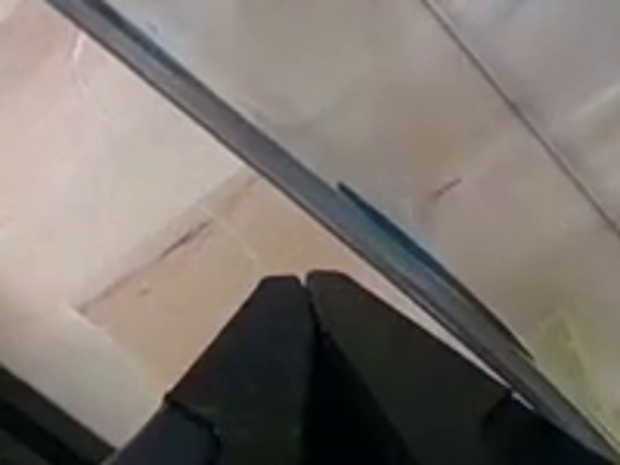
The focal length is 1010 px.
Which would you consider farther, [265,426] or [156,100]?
[156,100]

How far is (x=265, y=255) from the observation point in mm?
169

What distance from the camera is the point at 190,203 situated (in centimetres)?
16.1

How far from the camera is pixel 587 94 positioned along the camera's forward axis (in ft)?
0.505

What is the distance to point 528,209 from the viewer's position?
166mm

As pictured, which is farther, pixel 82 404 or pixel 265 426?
pixel 82 404

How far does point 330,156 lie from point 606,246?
0.050 metres

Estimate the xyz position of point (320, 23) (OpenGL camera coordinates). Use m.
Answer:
(0.001, 0.030, -0.144)

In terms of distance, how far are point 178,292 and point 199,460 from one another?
0.355 feet

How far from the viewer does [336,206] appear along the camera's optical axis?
163 mm

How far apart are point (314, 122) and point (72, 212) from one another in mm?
42

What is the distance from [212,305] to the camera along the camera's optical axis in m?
0.175

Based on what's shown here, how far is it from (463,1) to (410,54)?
0.011m

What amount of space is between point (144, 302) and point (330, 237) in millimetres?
34

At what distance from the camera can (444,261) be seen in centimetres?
17.2

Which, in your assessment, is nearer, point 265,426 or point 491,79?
point 265,426

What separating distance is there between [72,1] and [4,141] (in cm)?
2.7

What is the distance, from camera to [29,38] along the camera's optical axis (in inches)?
5.61

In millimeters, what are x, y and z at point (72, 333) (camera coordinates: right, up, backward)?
(-42, -18, -177)

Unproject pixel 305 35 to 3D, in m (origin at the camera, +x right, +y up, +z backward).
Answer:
(-0.001, 0.029, -0.145)

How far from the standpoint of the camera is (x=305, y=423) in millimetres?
73
